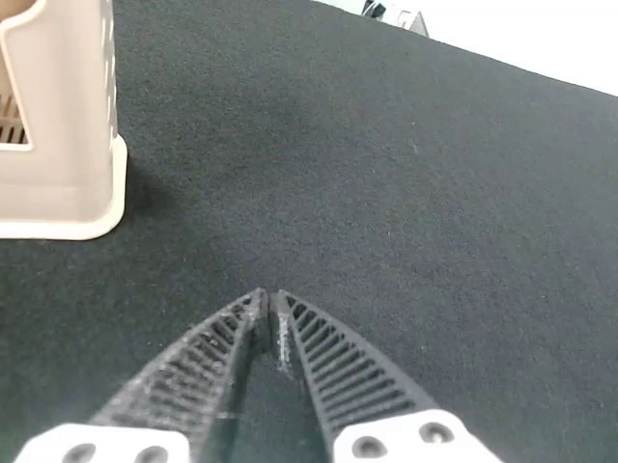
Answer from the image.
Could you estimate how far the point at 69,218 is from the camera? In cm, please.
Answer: ~18.8 cm.
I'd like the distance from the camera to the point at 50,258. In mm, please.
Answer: ~190 mm.
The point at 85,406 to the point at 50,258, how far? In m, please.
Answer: ~0.066 m.
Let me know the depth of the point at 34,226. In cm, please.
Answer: ~18.9 cm.
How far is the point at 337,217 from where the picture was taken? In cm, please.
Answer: ~24.5 cm.
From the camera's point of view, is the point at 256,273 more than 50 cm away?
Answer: No.
